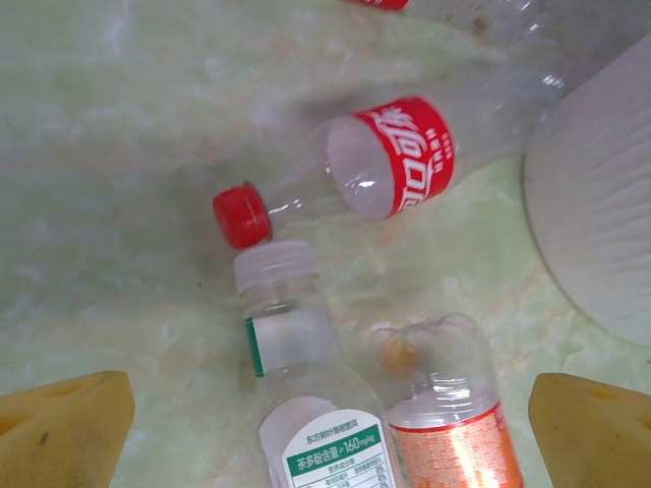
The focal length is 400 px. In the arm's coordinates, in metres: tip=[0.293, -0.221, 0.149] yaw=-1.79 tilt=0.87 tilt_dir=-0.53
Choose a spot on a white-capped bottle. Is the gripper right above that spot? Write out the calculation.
White-capped bottle: pixel (317, 417)
Where the gripper would land: (259, 368)
Gap right in the picture: about 0.021 m
Gap up in the picture: about -0.019 m
Picture right, in the arm's axes = (cos(yaw), sin(yaw)) = (cos(-1.79), sin(-1.79)) = (-0.217, -0.976)
Picture up, in the arm's axes = (-sin(yaw), cos(yaw)) = (0.976, -0.217)
Move = gap right * picture right + gap up * picture up = 0.021 * (-0.217, -0.976) + (-0.019) * (0.976, -0.217) = (-0.023, -0.016) m
Goal = tip + move = (0.293, -0.221) + (-0.023, -0.016) = (0.270, -0.237) m
Distance to move = sqrt((-0.023)^2 + (-0.016)^2) = 0.028 m
Lined up (within 0.02 m)? 0.028 >= 0.02, so no
